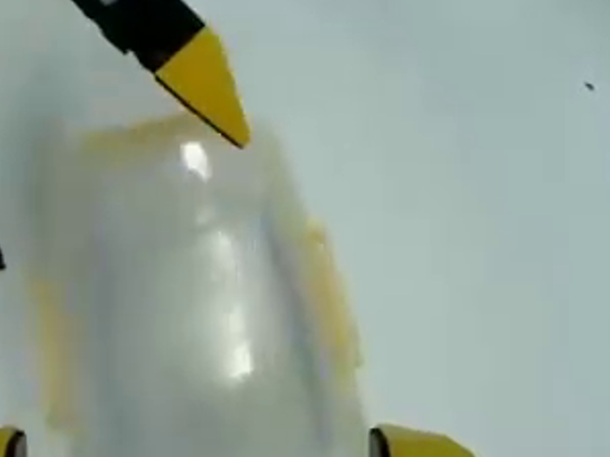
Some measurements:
**Question:** For this image, determine the depth of the spot at (181, 154). (in millimeters)
**Answer:** Approximately 257 millimeters

**Question:** Figure out whether the spot at (250, 355) or the spot at (172, 13) is nearer the camera.
**Answer:** The spot at (172, 13)

**Question:** camera to the spot at (21, 292) distance pls
(in millimeters)
**Answer:** Approximately 209 millimeters

**Question:** What's the straight distance from the spot at (181, 154) over to the spot at (175, 224) (millimeters)?
**Answer:** Approximately 47 millimeters

**Question:** Give me the depth of the spot at (175, 224). (in millimeters)
**Answer:** Approximately 239 millimeters

**Question:** Report the point-to-point distance between the spot at (275, 363) and the spot at (269, 341). (in millimeters)
**Answer:** Approximately 12 millimeters

**Question:** The spot at (21, 292) to the spot at (172, 13), how far (millimeters)?
**Answer:** Approximately 194 millimeters

